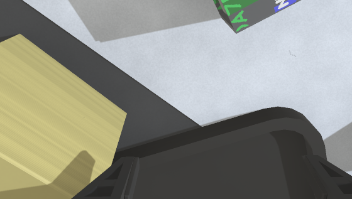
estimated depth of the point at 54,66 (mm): 141
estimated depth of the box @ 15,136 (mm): 95
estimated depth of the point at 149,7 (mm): 136
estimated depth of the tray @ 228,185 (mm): 175
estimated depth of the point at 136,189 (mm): 175
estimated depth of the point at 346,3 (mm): 135
